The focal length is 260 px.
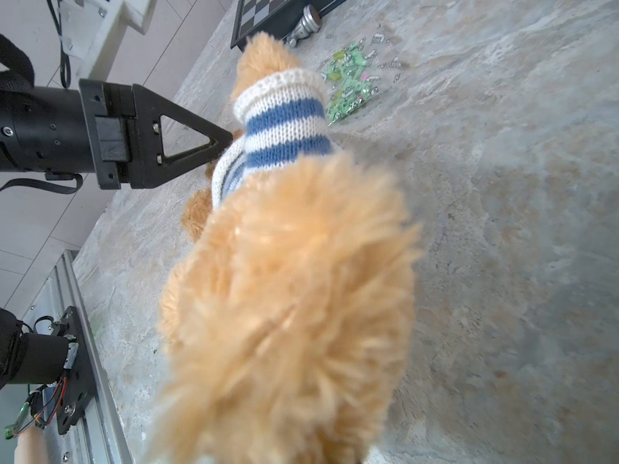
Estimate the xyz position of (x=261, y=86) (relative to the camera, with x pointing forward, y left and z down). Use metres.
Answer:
(0.125, 0.024, -0.064)

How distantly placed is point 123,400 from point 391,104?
0.427 meters

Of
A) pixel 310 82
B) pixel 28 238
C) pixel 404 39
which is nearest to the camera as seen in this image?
pixel 310 82

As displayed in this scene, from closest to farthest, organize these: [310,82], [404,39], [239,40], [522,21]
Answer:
1. [310,82]
2. [522,21]
3. [404,39]
4. [239,40]

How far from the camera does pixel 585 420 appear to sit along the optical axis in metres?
0.133

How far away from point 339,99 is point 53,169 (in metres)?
0.266

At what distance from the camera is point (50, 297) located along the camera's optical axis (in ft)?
1.625

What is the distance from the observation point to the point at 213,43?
1.852 feet

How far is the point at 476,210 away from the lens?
0.632 feet

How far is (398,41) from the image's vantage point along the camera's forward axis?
11.60 inches

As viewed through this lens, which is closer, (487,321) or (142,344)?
(487,321)

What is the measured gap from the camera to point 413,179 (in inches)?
8.81

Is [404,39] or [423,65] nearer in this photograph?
[423,65]

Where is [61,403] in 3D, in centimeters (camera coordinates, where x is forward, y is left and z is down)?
(31.4, 34.6, 22.3)

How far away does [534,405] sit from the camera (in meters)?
0.142

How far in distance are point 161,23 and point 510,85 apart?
26.57 inches

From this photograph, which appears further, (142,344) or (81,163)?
(142,344)

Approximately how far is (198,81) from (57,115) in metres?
0.420

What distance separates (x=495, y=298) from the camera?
0.550ft

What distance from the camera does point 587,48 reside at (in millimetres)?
205

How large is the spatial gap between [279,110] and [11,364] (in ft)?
1.447

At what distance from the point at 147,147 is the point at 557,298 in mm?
274

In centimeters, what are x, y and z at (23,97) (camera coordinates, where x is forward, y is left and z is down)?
(16.0, 19.0, -8.4)
